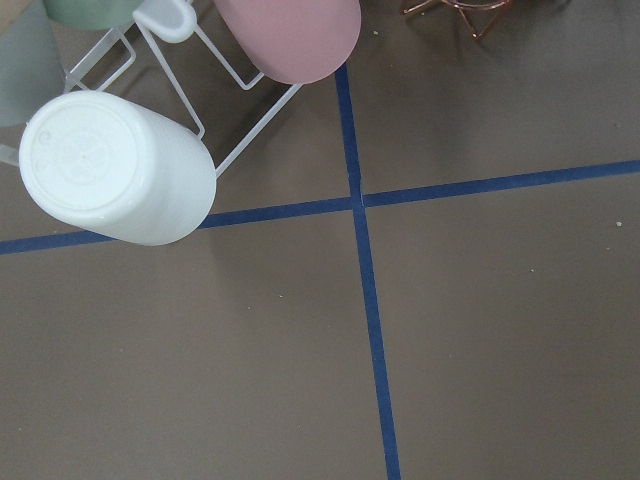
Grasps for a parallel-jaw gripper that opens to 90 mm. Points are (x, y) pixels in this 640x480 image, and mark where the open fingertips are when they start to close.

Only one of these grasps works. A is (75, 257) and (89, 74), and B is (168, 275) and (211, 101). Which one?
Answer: A

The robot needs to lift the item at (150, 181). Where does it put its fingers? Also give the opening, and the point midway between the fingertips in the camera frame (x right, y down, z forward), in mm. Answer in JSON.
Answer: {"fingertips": [[94, 251], [156, 90]], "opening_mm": 81, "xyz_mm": [-92, -34, 219]}

